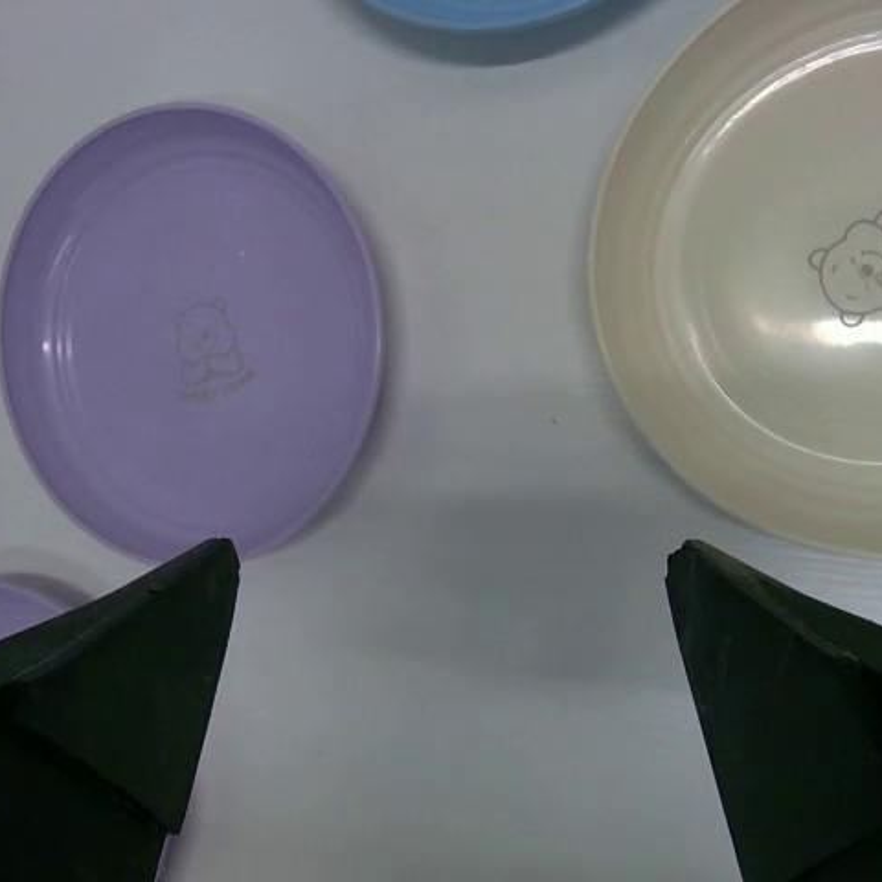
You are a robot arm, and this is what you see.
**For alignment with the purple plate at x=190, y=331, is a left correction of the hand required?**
yes

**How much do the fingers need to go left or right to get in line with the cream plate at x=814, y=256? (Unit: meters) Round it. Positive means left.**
-0.13

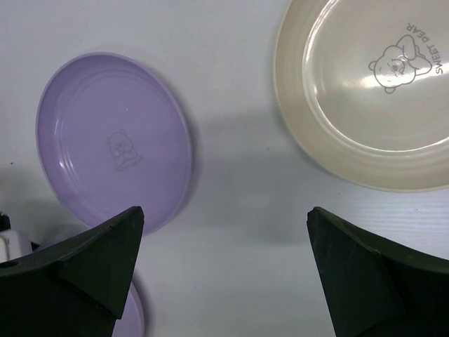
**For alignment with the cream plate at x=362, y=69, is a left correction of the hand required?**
no

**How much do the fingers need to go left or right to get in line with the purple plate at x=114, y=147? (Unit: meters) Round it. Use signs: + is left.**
0.13

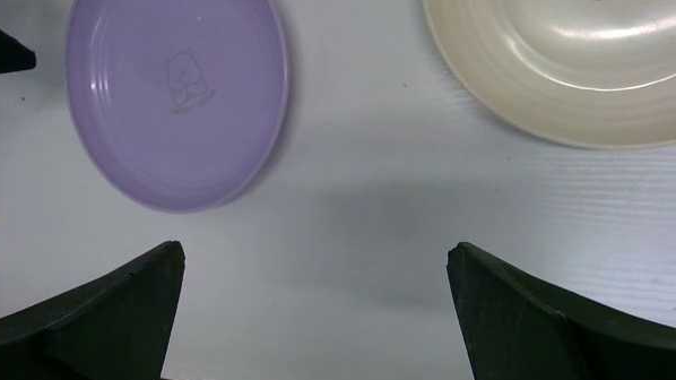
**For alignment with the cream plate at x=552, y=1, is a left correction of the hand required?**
no

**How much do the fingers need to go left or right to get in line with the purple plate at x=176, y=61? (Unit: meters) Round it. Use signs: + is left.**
0.11

